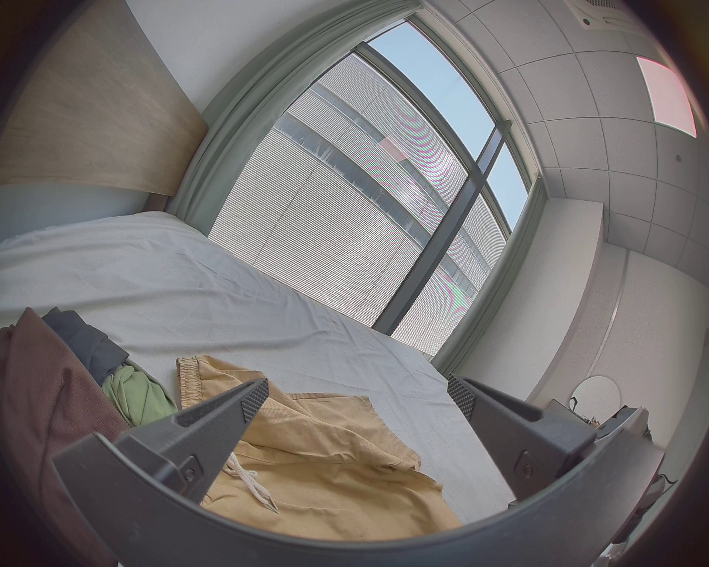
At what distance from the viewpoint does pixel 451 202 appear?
1478 mm

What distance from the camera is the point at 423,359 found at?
53.72 inches

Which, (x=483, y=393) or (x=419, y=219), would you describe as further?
(x=419, y=219)

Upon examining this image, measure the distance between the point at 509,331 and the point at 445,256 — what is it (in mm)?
1112

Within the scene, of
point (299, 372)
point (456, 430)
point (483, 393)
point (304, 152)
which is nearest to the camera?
point (483, 393)

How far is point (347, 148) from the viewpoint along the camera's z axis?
103.7 cm

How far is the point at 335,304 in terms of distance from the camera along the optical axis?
1.33 m

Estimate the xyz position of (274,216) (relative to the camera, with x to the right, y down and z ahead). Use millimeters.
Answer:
(-446, -380, 997)

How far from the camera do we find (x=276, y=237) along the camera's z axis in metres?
1.03

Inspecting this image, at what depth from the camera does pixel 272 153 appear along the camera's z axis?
2.900ft

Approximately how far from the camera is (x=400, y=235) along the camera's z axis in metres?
1.38

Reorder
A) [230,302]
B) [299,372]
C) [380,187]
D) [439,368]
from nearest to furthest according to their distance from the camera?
[299,372]
[230,302]
[380,187]
[439,368]

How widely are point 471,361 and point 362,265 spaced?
158.3 cm

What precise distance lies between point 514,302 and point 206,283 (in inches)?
97.85

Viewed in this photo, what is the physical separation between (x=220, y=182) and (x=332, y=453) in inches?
42.80

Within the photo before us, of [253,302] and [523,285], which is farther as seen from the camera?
[523,285]

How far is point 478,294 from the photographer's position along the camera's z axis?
1.65m

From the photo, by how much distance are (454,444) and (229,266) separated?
1.07m

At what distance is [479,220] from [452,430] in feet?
5.74

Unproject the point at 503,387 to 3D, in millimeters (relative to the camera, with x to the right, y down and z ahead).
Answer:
(1437, 996, 1407)

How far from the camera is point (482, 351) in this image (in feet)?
5.65

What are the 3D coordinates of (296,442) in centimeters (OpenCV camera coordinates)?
(-7.8, 21.5, 20.7)
